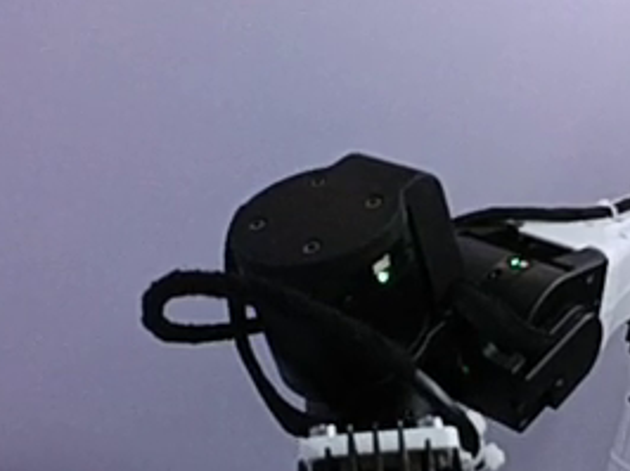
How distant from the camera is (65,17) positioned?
73.4 cm

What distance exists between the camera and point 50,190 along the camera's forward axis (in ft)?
2.543

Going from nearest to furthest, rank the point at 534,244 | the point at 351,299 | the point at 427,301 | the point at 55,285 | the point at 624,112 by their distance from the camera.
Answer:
1. the point at 351,299
2. the point at 427,301
3. the point at 534,244
4. the point at 624,112
5. the point at 55,285

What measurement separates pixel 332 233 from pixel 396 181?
0.107 ft

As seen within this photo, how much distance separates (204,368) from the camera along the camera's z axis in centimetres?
80.2

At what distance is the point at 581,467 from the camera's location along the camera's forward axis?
811mm

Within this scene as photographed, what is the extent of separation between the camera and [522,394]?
11.42 inches

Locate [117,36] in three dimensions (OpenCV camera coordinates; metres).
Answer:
(-0.189, -0.185, 0.734)

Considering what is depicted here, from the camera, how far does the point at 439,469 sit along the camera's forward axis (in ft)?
0.533

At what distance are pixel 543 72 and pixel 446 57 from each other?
0.089m

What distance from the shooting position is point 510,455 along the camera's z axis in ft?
2.668

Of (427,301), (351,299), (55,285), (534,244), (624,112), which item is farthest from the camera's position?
(55,285)

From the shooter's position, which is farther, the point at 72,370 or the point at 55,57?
the point at 72,370

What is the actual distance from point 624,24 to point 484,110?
0.501 ft

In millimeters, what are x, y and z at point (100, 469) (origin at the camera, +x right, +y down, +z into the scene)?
(-240, 251, 843)

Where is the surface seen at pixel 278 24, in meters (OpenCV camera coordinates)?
(-0.036, -0.190, 0.717)

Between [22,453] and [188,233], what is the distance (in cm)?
33.0

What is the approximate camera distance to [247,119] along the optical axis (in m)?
0.740

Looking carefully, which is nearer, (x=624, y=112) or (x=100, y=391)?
(x=624, y=112)

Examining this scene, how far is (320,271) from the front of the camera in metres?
0.235

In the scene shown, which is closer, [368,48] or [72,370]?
[368,48]

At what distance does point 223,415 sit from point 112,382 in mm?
122

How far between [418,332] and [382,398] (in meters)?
0.024
